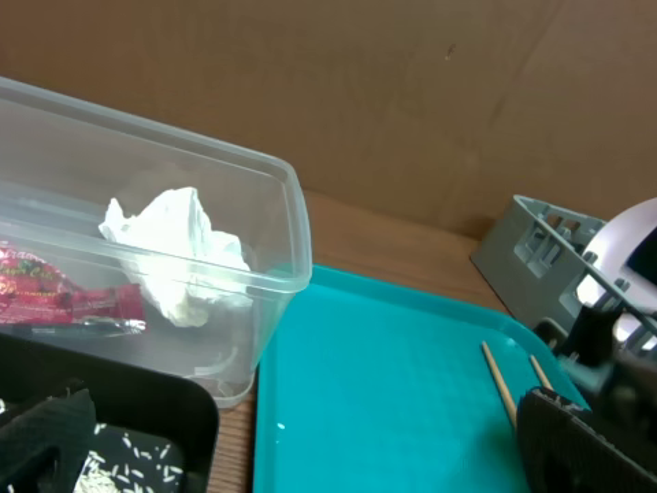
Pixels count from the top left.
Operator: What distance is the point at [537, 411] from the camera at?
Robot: 91mm
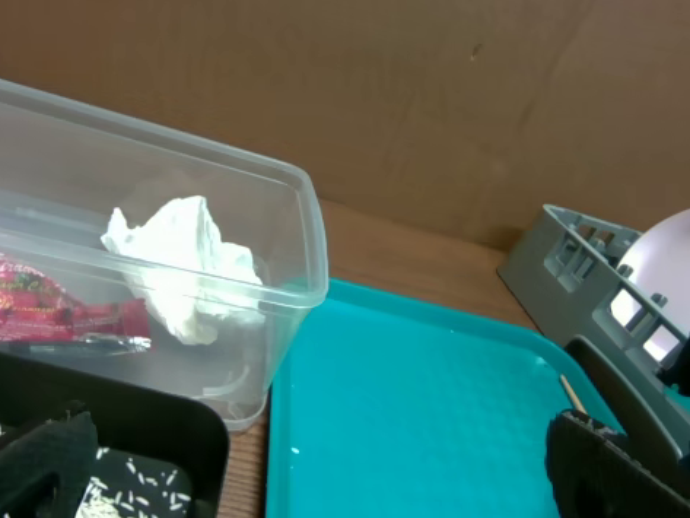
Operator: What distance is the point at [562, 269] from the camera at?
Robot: 534mm
